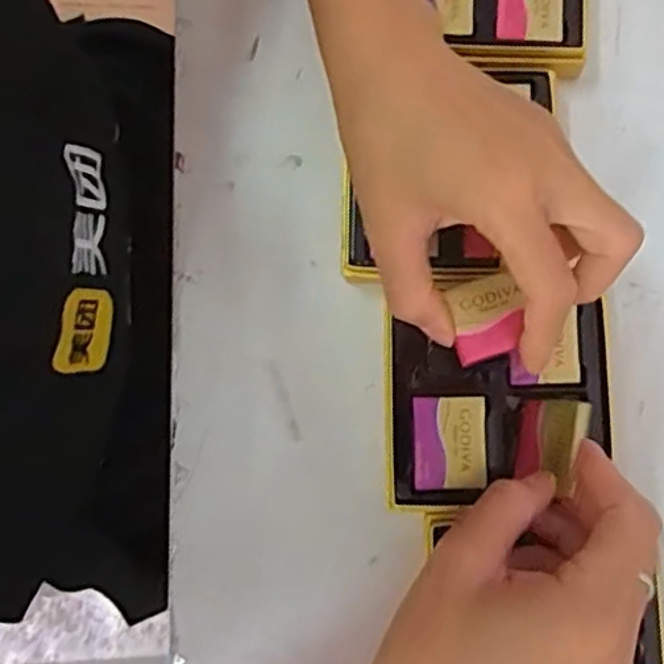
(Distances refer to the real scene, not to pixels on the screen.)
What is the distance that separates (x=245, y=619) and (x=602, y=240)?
22.9 cm

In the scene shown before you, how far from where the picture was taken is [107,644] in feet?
2.717

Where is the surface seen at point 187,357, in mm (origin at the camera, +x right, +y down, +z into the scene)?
(-67, 11, 377)

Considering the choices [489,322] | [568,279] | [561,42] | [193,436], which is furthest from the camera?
[193,436]

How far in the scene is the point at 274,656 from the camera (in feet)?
1.181

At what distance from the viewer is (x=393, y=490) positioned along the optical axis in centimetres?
33.5

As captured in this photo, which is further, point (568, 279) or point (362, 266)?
point (362, 266)

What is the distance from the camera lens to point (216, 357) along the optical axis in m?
0.375

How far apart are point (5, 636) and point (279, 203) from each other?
0.666 meters

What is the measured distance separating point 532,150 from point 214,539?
8.79 inches

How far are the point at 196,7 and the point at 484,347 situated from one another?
0.237 metres

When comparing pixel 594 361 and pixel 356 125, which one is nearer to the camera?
pixel 356 125

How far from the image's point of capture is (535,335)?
28.6 centimetres

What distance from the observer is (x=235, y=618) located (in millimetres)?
362

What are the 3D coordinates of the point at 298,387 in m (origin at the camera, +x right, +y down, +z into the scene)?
(-0.015, 0.025, 0.367)

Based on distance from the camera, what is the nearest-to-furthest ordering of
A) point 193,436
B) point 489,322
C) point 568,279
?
point 568,279 < point 489,322 < point 193,436

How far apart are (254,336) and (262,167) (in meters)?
0.084

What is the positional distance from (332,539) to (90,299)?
0.149m

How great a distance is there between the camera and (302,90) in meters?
0.386

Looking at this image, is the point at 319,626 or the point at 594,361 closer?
the point at 594,361

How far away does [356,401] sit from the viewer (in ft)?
1.192

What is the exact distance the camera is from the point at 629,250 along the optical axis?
0.269 metres

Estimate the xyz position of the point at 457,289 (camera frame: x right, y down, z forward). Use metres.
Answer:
(0.050, -0.017, 0.303)
